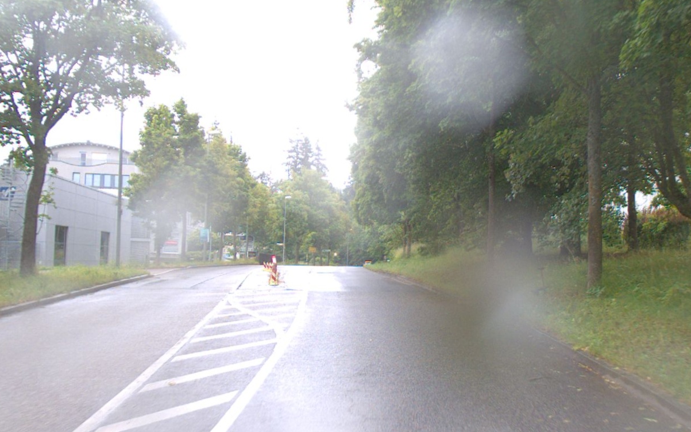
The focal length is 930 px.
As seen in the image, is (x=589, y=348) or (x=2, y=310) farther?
(x=2, y=310)

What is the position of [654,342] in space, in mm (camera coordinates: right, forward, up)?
(3829, 11246, -1492)

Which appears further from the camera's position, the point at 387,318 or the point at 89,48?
the point at 89,48

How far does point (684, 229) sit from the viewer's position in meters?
41.2

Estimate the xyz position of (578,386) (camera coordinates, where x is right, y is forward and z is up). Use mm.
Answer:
(2343, 9177, -1635)

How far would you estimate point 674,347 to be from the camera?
35.0 feet

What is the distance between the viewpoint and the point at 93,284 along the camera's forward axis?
25.1 m

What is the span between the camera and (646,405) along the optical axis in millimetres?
8176

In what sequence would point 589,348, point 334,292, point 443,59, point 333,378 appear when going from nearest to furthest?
point 333,378, point 589,348, point 443,59, point 334,292

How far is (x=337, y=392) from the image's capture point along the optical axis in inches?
345

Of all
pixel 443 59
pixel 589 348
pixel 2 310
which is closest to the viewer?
pixel 589 348

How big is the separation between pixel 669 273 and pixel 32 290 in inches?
516

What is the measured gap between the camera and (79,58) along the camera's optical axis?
27.6 m

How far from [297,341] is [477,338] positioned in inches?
104

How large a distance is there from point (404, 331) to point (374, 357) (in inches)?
125

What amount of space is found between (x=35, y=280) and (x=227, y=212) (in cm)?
5032

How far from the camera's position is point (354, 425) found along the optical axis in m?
7.22

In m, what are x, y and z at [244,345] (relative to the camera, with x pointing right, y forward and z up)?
(-1.31, 12.22, -1.61)

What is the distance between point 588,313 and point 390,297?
8.66 meters

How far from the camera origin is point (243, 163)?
7587cm

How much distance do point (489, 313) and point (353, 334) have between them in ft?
16.3

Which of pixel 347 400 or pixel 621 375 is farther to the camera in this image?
pixel 621 375

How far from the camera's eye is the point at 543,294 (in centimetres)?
1823
